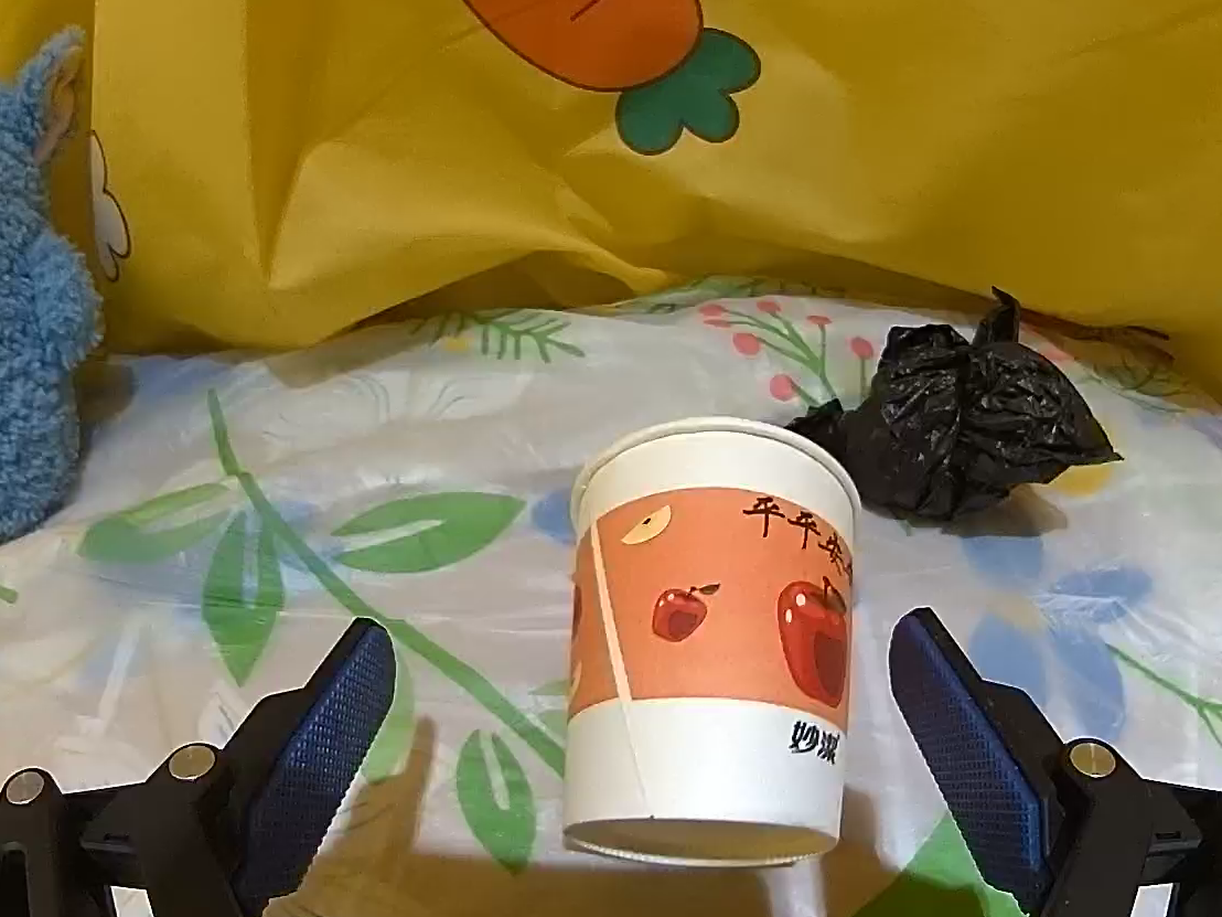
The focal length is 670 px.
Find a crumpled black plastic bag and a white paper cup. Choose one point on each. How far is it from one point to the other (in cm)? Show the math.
Crumpled black plastic bag: pixel (966, 427), depth ≈ 20.3 cm
White paper cup: pixel (713, 642), depth ≈ 11.2 cm
Difference in the image plane ≈ 10.3 cm
Depth difference = 20.3 - 11.2 = 9.1 cm
Total distance = sqrt(difference in the image plane^2 + depth difference^2) = sqrt(10.3^2 + 9.1^2) = 13.7 cm
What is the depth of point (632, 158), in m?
0.278
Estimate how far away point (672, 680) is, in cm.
10.9
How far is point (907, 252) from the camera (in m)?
0.274
